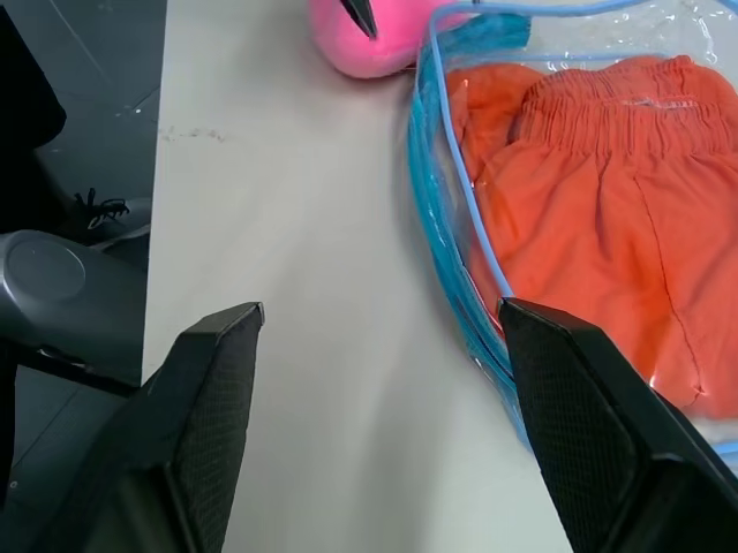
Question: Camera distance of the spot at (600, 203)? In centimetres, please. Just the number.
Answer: 21.3

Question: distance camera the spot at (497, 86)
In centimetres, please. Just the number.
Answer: 25.2

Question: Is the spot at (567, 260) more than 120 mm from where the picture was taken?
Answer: Yes.

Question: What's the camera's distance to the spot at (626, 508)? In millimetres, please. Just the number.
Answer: 60

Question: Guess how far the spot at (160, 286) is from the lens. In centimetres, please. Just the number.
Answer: 21.9

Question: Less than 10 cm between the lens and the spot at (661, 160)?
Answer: No.

